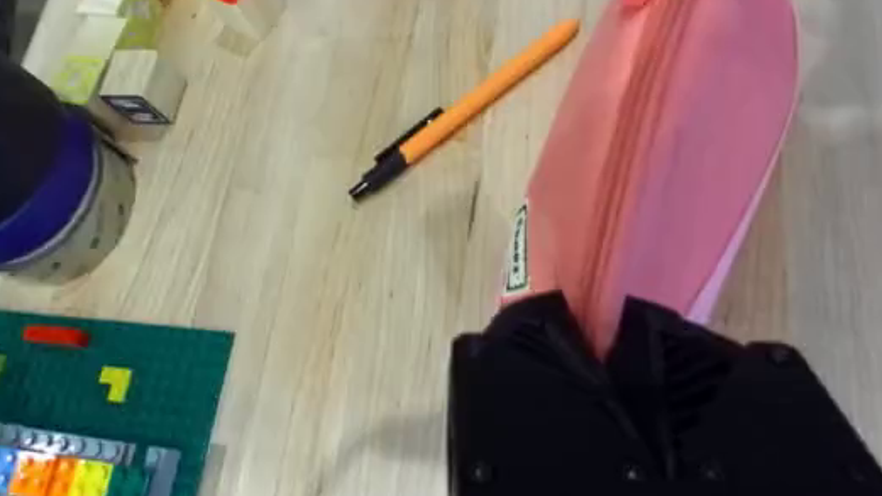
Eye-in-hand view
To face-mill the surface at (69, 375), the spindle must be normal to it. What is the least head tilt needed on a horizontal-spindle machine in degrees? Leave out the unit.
87
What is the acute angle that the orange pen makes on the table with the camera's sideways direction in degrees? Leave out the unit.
35
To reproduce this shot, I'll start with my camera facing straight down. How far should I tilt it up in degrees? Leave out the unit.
24
